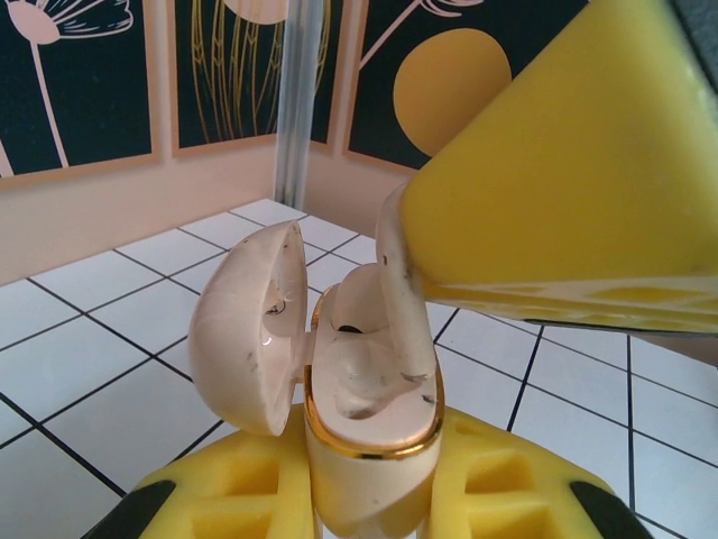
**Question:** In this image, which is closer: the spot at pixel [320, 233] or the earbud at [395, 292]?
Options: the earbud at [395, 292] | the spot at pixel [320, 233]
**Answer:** the earbud at [395, 292]

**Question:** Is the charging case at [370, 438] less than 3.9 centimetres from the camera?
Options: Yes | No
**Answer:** No

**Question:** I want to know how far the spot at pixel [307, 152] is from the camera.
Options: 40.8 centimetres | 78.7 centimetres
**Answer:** 78.7 centimetres

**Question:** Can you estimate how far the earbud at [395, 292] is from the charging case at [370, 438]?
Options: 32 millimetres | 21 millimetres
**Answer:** 21 millimetres

